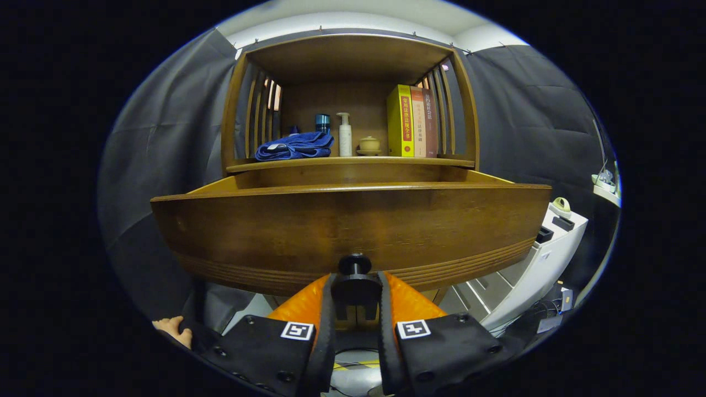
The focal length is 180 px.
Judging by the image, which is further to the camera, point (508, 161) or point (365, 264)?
point (508, 161)

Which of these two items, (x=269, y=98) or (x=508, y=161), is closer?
(x=269, y=98)

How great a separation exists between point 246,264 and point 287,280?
44mm

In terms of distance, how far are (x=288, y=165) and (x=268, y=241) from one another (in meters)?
0.233

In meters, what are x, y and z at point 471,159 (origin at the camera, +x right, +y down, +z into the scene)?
(0.251, -0.117, 0.331)

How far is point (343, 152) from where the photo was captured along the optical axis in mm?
618

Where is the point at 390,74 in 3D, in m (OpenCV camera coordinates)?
(0.123, -0.573, 0.499)

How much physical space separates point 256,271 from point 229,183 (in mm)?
231

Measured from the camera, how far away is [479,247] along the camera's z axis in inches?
6.09

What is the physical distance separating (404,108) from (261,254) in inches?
21.89

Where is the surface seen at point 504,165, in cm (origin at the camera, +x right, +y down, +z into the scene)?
(120.9, -37.9, 109.0)

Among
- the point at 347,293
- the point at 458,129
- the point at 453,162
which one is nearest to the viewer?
the point at 347,293

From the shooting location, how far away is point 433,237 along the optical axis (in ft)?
0.472

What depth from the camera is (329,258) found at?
14.3cm

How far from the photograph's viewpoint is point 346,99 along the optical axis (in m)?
0.605

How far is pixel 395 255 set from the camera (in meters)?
0.146

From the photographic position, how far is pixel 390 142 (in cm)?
60.7

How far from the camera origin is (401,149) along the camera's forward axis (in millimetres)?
502

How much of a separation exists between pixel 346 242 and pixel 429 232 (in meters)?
0.070

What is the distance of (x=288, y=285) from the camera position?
0.150 meters

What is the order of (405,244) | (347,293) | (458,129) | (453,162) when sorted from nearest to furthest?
(347,293) → (405,244) → (453,162) → (458,129)

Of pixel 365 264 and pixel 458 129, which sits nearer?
pixel 365 264

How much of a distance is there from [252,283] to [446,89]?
2.026 ft
